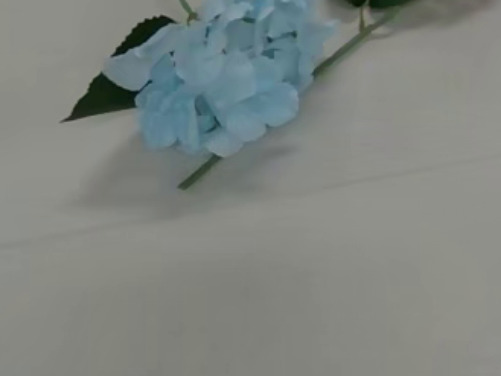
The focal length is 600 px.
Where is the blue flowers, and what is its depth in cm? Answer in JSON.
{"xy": [223, 67], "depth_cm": 39.4}
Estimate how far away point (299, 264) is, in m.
0.411
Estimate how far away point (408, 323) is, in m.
0.386
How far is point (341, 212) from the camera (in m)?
0.424
